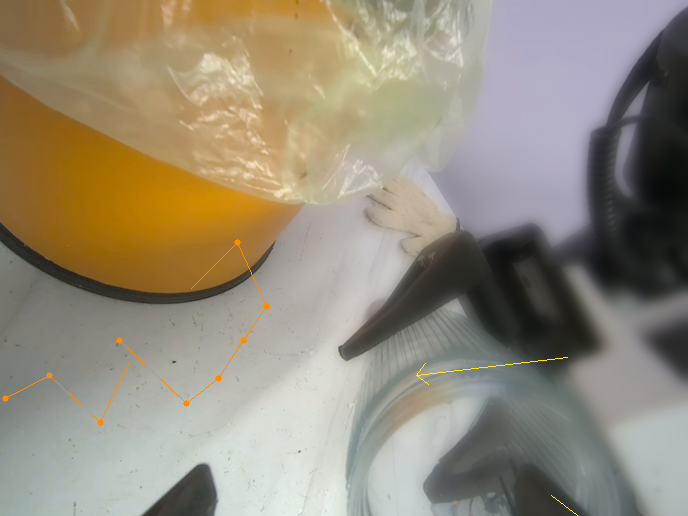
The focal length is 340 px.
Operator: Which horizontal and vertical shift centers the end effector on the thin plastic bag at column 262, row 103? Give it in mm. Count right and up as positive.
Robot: [-32, +90]
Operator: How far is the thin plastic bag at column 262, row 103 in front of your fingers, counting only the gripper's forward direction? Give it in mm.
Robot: 50
